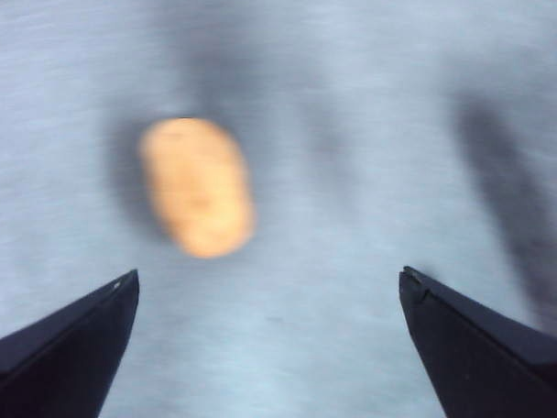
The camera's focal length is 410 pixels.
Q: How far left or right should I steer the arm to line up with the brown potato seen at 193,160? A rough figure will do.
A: 5 cm to the left.
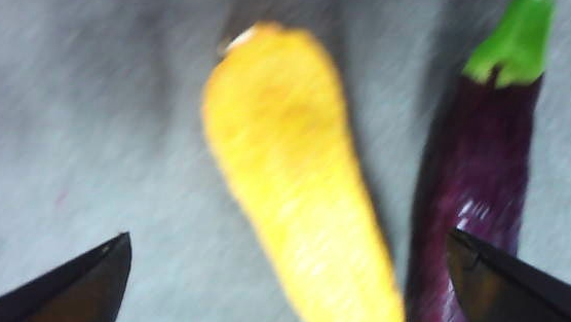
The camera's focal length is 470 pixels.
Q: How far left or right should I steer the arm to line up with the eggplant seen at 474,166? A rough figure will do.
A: 7 cm to the right.
